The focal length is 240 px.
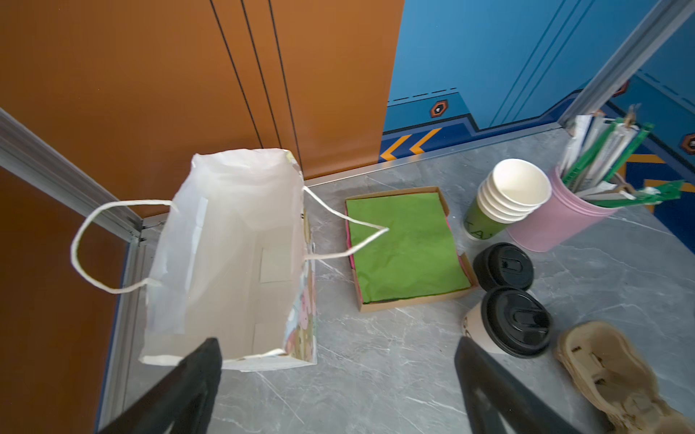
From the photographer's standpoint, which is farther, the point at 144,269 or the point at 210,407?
the point at 144,269

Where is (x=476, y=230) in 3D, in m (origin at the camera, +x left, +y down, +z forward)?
(-0.274, 0.033, 0.488)

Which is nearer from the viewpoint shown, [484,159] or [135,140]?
[135,140]

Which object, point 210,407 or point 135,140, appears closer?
point 210,407

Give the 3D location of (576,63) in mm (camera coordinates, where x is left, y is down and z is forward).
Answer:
(-557, -328, 571)

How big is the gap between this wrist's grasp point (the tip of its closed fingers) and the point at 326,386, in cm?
36.9

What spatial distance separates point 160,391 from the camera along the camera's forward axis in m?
0.066

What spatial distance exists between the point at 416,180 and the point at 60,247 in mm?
698

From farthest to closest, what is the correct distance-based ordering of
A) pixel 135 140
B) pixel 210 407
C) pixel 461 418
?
pixel 135 140 > pixel 461 418 > pixel 210 407

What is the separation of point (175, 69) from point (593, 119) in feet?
2.127

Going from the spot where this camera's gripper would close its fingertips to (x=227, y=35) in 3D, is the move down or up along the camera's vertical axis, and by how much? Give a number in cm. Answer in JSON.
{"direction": "up", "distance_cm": 28.5}

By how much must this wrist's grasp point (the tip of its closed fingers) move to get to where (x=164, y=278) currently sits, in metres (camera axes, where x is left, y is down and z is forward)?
(0.162, 0.006, 0.130)

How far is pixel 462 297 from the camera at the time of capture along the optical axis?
1.519 feet

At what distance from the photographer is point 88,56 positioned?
31.9 cm

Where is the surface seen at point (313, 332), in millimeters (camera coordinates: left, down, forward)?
(42, 180, 392)

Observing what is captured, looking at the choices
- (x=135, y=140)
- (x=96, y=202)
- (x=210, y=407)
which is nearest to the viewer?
(x=210, y=407)

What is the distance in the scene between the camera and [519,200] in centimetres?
38.7

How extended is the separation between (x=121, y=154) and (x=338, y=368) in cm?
52.1

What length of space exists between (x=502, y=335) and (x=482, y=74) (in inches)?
18.99

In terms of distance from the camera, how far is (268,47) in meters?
0.370

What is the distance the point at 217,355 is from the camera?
90 mm

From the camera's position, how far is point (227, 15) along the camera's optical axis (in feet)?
1.070

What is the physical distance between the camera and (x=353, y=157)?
615mm

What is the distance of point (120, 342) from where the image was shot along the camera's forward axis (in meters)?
0.439

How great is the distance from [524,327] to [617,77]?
0.683 m

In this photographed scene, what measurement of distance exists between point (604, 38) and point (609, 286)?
50.0 centimetres

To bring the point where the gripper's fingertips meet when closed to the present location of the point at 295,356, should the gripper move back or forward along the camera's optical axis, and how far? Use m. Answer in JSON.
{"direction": "forward", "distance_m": 0.132}
